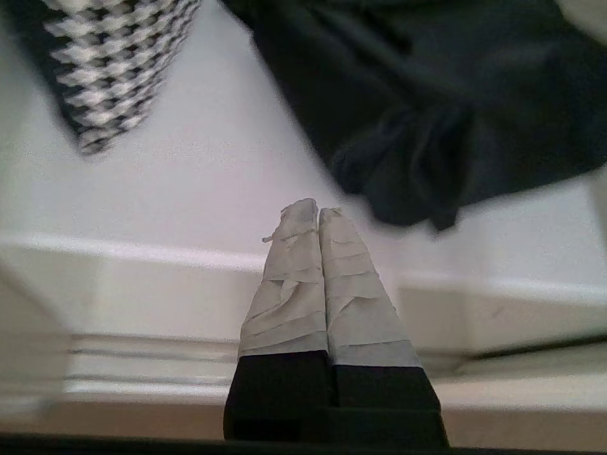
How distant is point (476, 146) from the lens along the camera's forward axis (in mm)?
303

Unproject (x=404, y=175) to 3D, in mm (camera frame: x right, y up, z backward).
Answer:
(75, 39, -314)

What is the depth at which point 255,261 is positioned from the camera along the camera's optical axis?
34.1 centimetres

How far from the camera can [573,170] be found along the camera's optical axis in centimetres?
36.1

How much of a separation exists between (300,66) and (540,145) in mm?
215

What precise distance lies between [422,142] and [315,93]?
0.11 m

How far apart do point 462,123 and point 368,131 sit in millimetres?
67

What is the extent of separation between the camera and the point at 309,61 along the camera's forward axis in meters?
0.36

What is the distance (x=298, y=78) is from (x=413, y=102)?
0.378 ft

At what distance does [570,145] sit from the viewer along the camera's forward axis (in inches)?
14.32

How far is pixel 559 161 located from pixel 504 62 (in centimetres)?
10.7

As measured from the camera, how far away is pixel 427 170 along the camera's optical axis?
31.4cm

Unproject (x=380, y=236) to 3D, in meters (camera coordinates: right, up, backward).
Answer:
(0.072, -0.009, -0.397)

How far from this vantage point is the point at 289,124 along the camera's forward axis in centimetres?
41.5

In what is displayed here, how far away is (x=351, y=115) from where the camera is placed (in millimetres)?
321

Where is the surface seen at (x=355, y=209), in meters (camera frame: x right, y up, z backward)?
(0.049, 0.018, -0.401)

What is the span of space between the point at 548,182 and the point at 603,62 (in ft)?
0.41

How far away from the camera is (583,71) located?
0.38 metres
